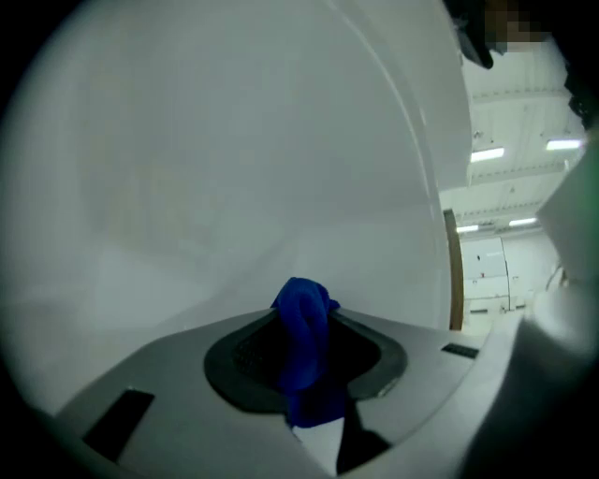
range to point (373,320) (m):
0.053
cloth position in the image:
(301,337)
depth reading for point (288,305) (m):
0.062
